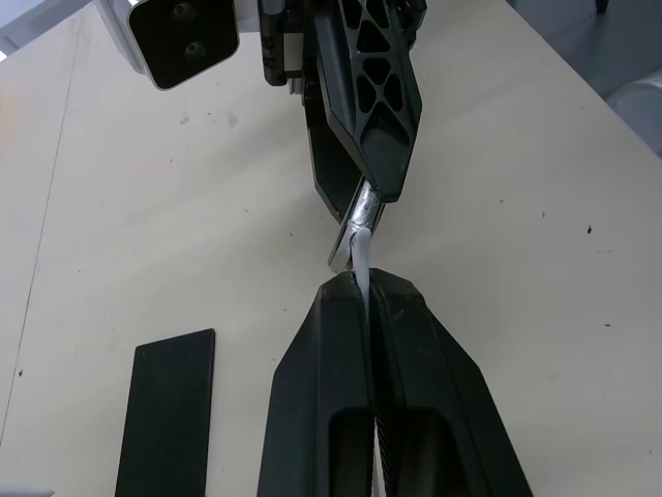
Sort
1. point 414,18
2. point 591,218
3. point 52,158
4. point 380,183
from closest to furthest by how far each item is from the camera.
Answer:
point 380,183, point 414,18, point 591,218, point 52,158

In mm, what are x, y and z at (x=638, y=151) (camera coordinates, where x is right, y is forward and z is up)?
(150, 191, 45)

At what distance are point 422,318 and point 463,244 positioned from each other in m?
0.14

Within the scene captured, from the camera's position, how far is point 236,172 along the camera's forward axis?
0.30 m

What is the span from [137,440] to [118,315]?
0.09 meters

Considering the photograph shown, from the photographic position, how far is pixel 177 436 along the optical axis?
0.703ft

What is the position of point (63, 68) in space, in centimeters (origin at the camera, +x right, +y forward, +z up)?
(-36.5, 54.9, 24.3)

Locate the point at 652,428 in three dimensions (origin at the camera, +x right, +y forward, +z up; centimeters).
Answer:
(11.6, 14.2, -6.6)

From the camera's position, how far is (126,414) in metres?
0.23

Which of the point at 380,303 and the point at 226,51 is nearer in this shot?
the point at 380,303

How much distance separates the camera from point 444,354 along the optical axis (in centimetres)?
6.7

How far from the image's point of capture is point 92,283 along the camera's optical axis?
0.31m

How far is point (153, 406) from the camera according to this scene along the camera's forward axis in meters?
0.23

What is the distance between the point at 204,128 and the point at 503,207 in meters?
0.25

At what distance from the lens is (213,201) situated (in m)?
0.30

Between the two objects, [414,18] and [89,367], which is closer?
[414,18]

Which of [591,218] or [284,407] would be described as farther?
[591,218]

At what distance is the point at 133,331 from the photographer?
26.6cm

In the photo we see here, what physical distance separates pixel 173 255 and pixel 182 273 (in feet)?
0.07

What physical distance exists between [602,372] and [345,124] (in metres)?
0.14

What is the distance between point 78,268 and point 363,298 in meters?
0.32

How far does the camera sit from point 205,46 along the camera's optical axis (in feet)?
0.52

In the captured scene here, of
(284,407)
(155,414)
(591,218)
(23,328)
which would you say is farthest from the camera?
(23,328)
